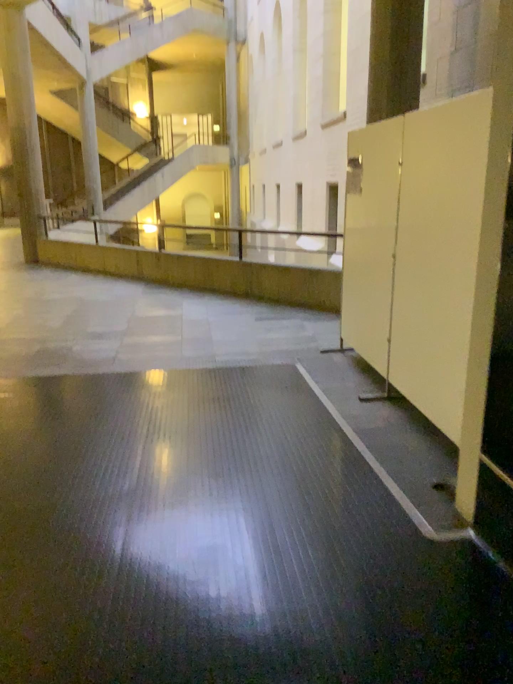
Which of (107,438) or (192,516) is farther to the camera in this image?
(107,438)

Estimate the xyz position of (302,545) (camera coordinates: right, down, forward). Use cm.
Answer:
(18, 82, 219)

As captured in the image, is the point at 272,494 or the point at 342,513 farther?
the point at 272,494

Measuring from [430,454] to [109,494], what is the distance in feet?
5.94

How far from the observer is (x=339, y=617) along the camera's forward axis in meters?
1.78

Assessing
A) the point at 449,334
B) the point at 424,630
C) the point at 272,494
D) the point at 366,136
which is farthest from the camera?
the point at 366,136

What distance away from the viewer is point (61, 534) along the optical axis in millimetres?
2275

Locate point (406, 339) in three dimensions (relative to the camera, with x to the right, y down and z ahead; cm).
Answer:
(99, 3, 373)

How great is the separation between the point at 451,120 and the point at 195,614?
102 inches

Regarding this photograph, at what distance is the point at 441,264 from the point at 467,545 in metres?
1.59

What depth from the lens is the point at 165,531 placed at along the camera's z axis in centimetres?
229

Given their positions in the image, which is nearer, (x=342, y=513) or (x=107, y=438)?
(x=342, y=513)

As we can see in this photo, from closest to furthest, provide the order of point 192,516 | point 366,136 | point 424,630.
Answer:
point 424,630
point 192,516
point 366,136

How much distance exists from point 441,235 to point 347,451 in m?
1.31

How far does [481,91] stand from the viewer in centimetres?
253

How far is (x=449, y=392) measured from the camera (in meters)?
3.16

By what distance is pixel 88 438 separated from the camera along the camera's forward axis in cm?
323

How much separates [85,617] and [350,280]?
11.6ft

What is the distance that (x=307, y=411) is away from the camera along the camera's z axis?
3.70 metres

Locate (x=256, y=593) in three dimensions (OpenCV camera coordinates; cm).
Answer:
(0, 88, 192)

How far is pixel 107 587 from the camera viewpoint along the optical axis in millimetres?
1944

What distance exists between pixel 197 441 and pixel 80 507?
2.86 feet

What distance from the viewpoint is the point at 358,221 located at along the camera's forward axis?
180 inches
